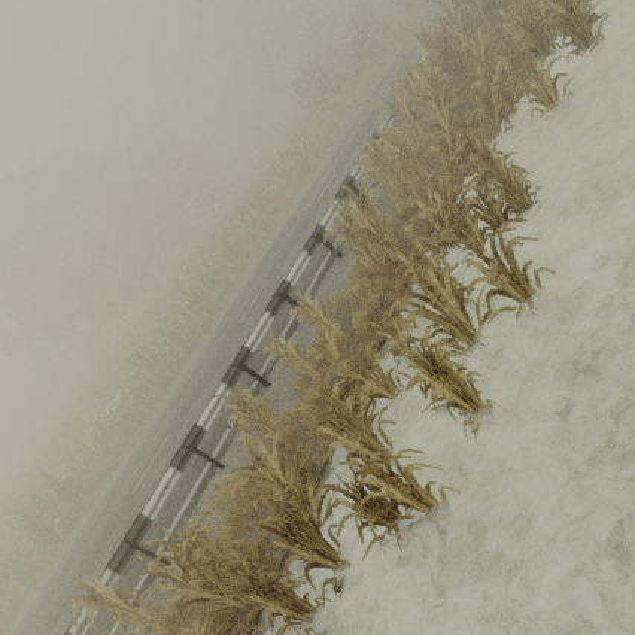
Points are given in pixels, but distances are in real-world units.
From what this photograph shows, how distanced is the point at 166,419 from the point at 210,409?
542 centimetres

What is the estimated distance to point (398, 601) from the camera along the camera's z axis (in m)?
5.32

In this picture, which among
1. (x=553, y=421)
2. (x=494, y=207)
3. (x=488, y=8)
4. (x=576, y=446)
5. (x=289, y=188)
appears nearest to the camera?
(x=576, y=446)

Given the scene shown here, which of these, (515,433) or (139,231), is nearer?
(515,433)

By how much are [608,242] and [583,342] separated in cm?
173

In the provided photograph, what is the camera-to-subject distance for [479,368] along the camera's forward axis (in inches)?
273

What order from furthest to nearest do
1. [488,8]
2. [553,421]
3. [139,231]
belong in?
1. [139,231]
2. [488,8]
3. [553,421]

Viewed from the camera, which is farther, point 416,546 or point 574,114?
point 574,114

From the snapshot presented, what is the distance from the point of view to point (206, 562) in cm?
603

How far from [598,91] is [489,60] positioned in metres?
4.28

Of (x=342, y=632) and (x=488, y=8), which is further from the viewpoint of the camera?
(x=488, y=8)

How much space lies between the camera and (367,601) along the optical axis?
222 inches

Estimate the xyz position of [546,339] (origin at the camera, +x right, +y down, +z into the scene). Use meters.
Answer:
(3.01, 0.31, 6.34)

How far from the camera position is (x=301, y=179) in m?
25.9

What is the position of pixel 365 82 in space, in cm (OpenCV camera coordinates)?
(281, -1383, 2943)

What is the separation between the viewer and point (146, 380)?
19829 millimetres

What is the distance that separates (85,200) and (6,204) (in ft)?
24.8

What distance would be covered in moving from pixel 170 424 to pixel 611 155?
12096 millimetres

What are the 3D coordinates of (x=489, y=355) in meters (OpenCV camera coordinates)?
(2.36, 0.55, 6.61)
